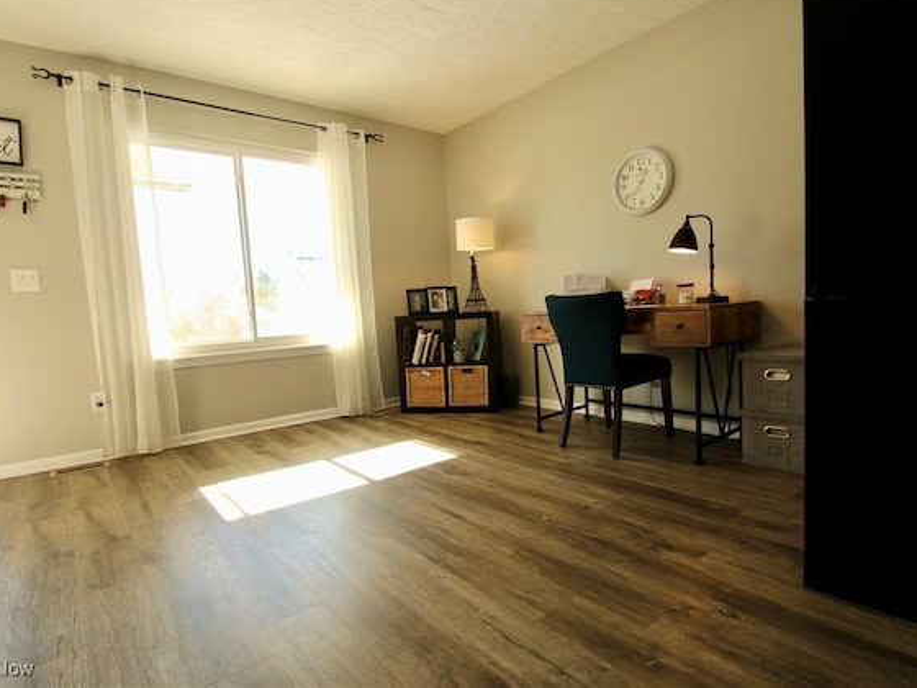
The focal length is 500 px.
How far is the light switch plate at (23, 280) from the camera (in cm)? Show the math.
Endpoints: (9, 280), (40, 280)
Physical size ≈ 17.6 cm
Size in pixels = 40 - 9 = 31 px
Depth = focal length * physical size / size in pixels = 500 * 17.6 / 31 = 283.9 cm
